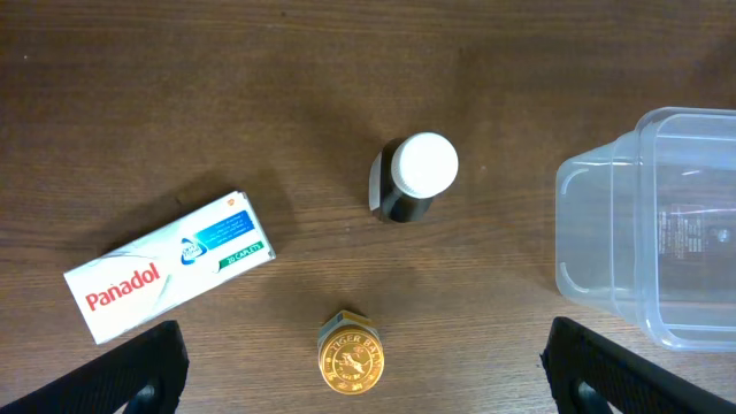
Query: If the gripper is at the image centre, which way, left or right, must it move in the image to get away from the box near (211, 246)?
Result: Right
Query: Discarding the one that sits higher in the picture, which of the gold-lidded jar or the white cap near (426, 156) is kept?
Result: The gold-lidded jar
